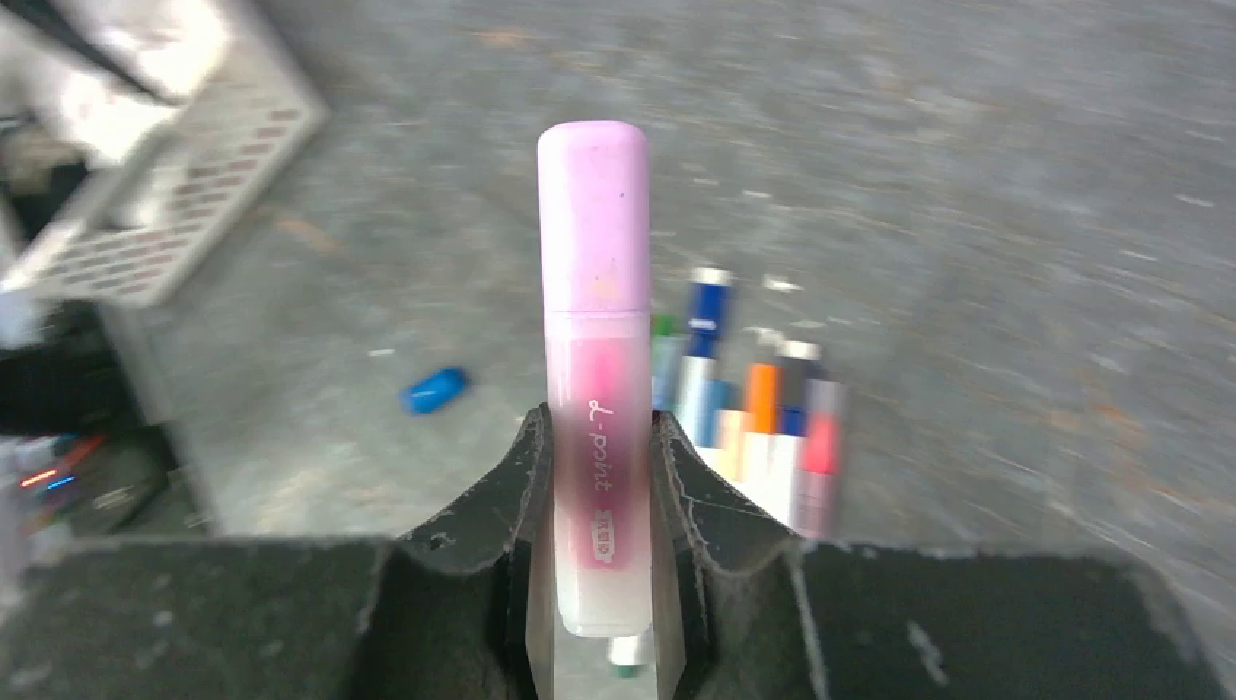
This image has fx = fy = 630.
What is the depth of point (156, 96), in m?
0.34
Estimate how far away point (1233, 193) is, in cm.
23.2
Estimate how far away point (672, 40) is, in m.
0.33
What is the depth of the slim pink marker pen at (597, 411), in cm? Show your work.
Real size ≈ 10.8 cm
Opposite edges: (592, 121), (601, 636)
Apparent size = √((601 − 592)² + (636 − 121)²) = 515 px
Depth = focal length × real size ÷ apparent size = 630 × 10.8 ÷ 515 = 13.2 cm
